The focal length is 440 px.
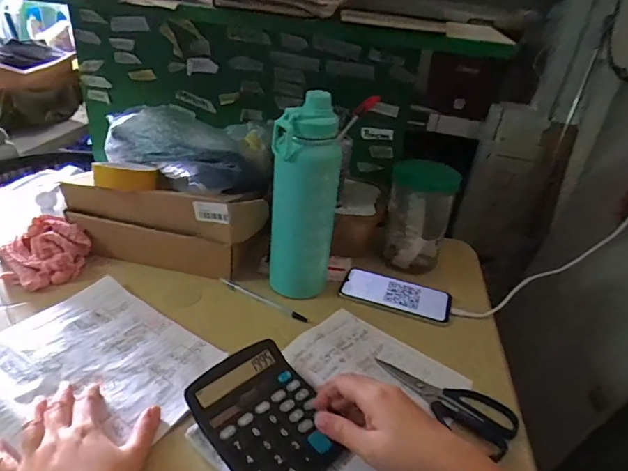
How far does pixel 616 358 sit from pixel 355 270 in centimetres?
91.0

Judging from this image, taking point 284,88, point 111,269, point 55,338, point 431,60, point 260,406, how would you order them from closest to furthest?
1. point 260,406
2. point 55,338
3. point 111,269
4. point 284,88
5. point 431,60

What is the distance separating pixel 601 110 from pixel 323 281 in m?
1.071

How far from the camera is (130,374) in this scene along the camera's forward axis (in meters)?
0.503

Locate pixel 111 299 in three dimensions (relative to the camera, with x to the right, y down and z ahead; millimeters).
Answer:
(-271, 86, 596)

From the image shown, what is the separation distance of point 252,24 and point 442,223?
0.431 m

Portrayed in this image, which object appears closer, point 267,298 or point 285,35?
point 267,298

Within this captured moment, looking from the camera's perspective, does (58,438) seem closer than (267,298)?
Yes

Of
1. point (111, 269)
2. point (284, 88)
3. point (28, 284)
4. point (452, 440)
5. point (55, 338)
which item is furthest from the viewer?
point (284, 88)

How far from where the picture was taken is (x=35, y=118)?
4.561ft

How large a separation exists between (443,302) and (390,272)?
11.2 cm

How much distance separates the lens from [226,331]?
1.904ft

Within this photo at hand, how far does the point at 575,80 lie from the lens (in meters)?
1.353

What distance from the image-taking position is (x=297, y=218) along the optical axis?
1.899 feet

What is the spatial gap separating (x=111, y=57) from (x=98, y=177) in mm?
281

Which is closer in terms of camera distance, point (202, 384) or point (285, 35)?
point (202, 384)

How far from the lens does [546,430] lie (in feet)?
4.565

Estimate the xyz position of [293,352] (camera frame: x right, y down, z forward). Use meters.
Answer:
(-0.024, 0.142, 0.540)

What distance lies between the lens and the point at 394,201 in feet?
2.276

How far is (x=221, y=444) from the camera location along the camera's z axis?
0.421 metres

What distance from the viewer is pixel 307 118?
52.7 cm

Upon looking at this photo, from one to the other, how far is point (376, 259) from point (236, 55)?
0.409 m

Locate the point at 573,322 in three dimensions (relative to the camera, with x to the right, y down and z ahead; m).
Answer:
(0.706, 0.238, 1.211)
